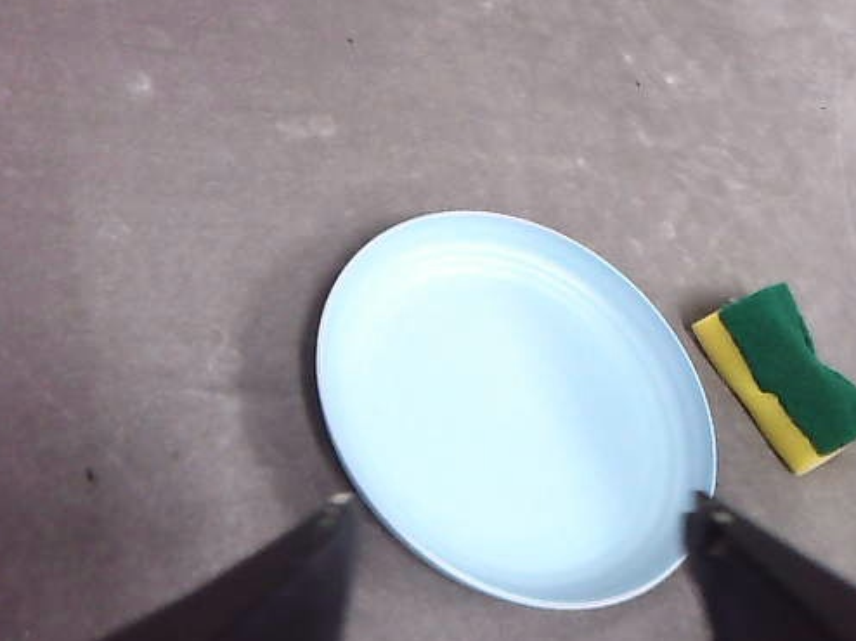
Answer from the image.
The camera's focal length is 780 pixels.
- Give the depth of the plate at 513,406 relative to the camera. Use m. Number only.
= 0.377
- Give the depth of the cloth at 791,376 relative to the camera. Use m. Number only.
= 0.445
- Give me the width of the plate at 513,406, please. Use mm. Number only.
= 205
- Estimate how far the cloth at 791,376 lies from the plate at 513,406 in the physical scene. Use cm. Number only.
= 17.0
